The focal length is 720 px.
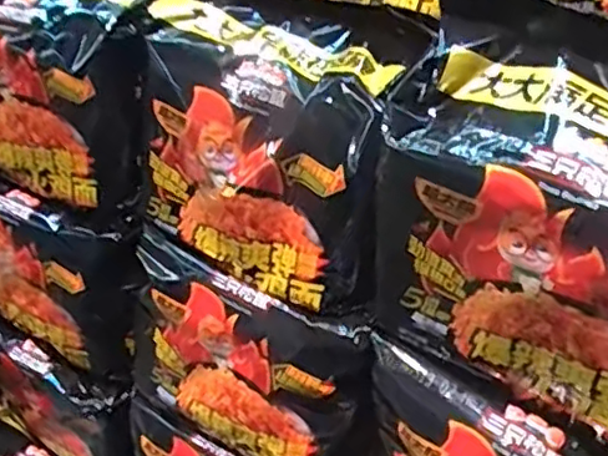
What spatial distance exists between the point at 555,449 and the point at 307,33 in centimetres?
28.8

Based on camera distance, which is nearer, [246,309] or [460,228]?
[460,228]

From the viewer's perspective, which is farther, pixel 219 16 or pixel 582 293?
pixel 219 16

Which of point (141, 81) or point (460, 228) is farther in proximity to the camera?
point (141, 81)

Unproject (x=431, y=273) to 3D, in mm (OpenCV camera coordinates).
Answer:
(67, 24, 378)

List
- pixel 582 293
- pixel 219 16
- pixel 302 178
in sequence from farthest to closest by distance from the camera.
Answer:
1. pixel 219 16
2. pixel 302 178
3. pixel 582 293

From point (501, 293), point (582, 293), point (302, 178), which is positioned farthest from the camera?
point (302, 178)

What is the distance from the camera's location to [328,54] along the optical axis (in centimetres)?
45.6

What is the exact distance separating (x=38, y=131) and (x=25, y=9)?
0.09 metres

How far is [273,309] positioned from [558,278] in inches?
7.77

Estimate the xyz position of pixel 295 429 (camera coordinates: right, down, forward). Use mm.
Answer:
(-5, 133, 475)

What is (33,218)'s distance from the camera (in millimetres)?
566

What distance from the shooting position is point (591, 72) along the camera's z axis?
0.33m

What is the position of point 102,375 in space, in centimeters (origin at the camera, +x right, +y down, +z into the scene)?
(-16.9, 12.4, 60.3)

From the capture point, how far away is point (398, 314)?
411 millimetres

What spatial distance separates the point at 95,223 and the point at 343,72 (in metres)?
0.24

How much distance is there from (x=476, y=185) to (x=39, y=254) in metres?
0.37

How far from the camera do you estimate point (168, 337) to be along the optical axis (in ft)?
1.72

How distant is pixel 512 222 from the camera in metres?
0.33

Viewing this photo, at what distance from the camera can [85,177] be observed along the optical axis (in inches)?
20.95

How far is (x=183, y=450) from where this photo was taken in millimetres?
549

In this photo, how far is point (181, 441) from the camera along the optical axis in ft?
1.80

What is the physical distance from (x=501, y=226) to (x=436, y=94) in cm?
7.6
